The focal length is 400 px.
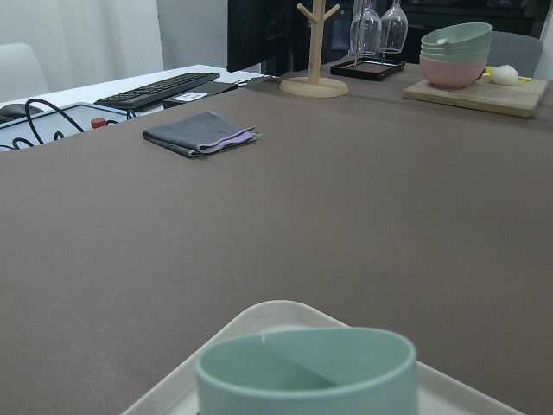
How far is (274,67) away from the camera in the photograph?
45.19 inches

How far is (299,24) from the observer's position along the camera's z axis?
1095 mm

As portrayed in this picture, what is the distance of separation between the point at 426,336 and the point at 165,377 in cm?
16.5

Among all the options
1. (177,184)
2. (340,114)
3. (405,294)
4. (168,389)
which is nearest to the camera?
(168,389)

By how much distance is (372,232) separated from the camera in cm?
37.6

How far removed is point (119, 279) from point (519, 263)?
0.327 m

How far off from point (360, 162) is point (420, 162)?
3.14 inches

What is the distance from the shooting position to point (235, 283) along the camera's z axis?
1.010 ft

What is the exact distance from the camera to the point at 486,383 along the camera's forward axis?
0.767 feet

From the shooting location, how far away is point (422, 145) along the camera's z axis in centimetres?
58.4

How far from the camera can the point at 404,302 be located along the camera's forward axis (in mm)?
293

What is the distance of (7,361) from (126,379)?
7.5 centimetres

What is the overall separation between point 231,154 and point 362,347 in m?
0.385

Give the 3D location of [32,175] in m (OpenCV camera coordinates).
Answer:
(-0.286, -0.041, 0.469)

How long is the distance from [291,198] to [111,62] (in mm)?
2254

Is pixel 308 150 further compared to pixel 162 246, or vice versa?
pixel 308 150

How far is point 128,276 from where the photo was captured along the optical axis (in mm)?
312

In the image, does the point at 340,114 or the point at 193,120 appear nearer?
the point at 193,120

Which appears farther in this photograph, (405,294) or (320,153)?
(320,153)

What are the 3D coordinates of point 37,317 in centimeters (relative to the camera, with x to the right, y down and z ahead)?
(-16.2, 7.3, 27.1)

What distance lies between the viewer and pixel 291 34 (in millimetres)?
1105

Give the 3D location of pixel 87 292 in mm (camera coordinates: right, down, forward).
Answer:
(-139, 61, 294)

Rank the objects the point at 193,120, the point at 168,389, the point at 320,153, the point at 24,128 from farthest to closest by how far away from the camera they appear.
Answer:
1. the point at 24,128
2. the point at 193,120
3. the point at 320,153
4. the point at 168,389
